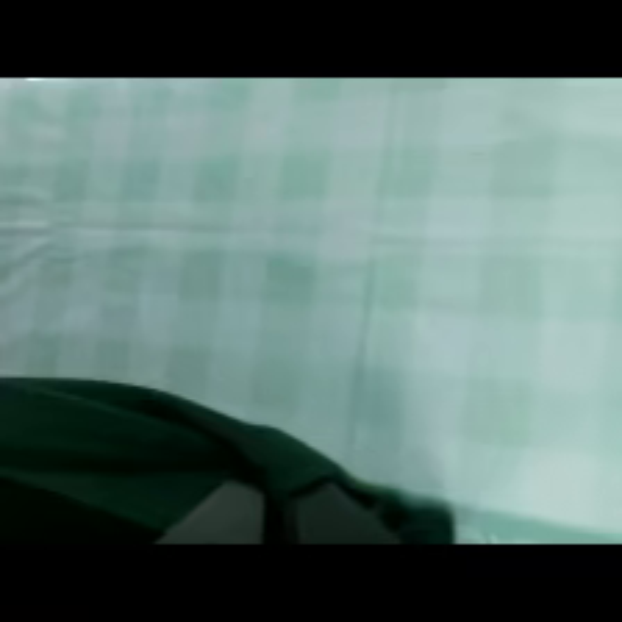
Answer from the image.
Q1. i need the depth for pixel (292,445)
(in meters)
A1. 0.467 meters

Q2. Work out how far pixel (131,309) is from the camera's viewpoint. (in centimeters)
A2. 54.4 centimeters

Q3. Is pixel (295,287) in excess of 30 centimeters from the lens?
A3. Yes

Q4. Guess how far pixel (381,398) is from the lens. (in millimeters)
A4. 444 millimeters

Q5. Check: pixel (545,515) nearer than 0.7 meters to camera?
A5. Yes

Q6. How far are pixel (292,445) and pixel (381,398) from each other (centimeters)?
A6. 7.5 centimeters

